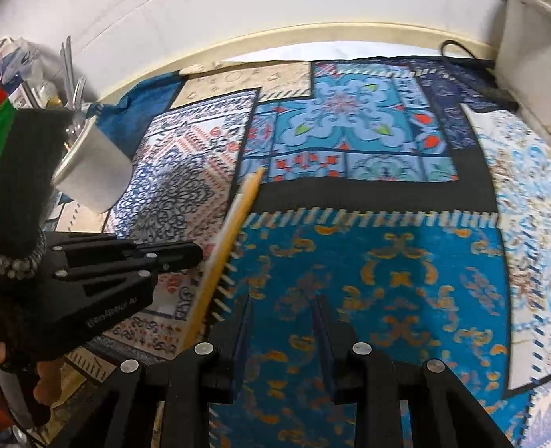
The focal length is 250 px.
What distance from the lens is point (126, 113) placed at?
1.219 feet

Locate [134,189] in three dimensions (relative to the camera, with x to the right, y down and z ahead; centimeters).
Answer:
(-16.6, -4.3, 25.6)

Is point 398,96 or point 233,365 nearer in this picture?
point 233,365

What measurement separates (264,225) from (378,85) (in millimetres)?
209

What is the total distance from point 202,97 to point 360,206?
268 mm

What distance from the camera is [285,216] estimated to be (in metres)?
0.187

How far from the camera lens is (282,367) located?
0.460 ft

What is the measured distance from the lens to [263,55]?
0.300 m

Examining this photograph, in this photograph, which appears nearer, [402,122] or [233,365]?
[233,365]

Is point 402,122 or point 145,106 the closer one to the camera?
point 402,122

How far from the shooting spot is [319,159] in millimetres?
202

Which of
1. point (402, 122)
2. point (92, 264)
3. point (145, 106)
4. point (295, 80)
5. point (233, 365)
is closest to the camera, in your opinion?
point (233, 365)

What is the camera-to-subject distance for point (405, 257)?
0.495 feet

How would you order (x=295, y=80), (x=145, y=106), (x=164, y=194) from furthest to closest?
(x=145, y=106) > (x=295, y=80) > (x=164, y=194)

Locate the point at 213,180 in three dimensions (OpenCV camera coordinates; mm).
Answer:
(-58, -41, 224)

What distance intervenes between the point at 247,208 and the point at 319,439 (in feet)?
0.591

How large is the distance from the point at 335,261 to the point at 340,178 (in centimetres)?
6.9

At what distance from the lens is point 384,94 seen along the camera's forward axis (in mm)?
225

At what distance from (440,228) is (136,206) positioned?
0.949ft

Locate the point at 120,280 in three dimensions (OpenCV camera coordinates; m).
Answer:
(-0.080, 0.027, 0.106)

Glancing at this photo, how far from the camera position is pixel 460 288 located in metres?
0.130

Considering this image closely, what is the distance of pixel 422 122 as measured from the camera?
0.195 m

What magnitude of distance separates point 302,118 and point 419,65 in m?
0.190
